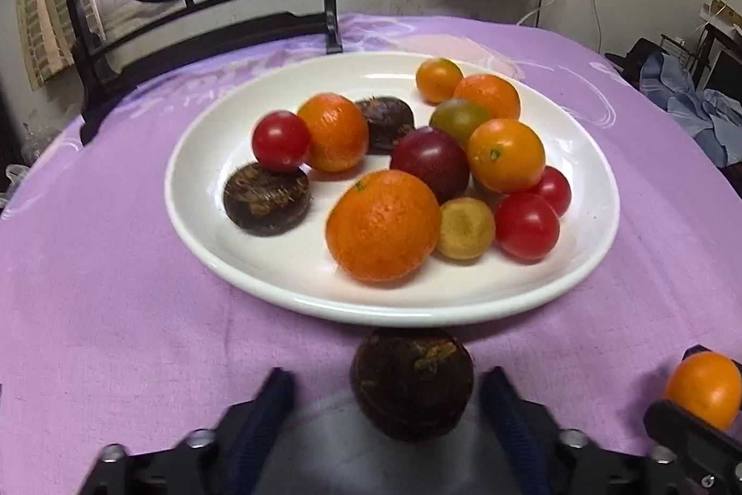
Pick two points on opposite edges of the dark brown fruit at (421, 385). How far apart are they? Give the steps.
Real size ≈ 4.0 cm
Edges: (352, 385), (473, 385)
Size in the image = 473 - 352 = 121 px
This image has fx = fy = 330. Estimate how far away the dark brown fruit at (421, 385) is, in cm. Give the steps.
Depth = focal length × real size / size in the image = 330 × 4.0 / 121 = 10.9 cm
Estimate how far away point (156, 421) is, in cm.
10.7
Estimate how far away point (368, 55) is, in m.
0.227
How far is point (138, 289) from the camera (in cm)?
14.0
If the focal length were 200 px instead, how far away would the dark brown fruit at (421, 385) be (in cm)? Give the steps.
Depth = focal length × real size / size in the image = 200 × 4.0 / 121 = 6.6 cm
